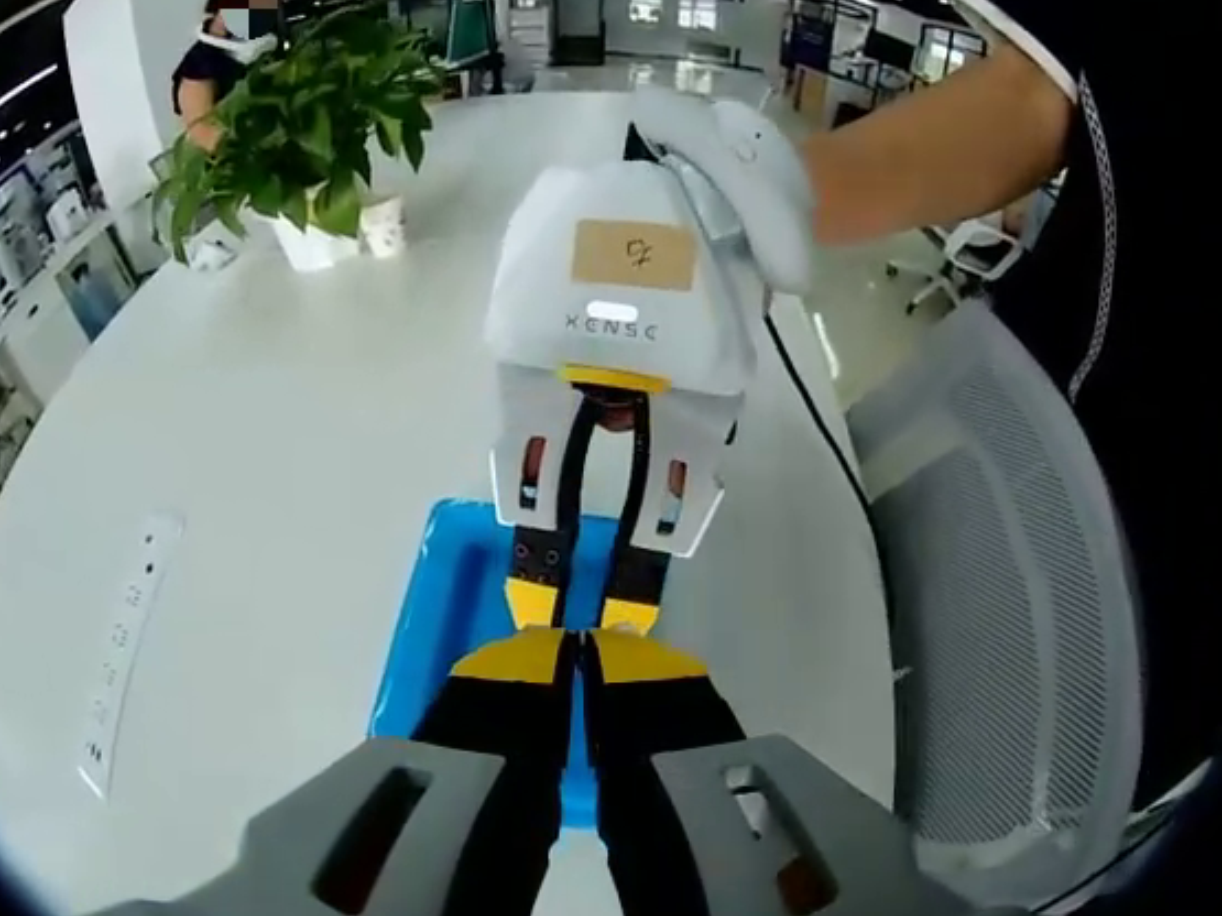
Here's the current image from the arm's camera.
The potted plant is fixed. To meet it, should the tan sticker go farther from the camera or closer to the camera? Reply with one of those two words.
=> farther
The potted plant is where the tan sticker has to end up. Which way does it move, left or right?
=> left
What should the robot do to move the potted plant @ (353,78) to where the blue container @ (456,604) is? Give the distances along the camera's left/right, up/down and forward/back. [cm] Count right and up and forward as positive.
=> +17.4, -49.6, -10.1
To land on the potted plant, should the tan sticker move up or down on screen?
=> up
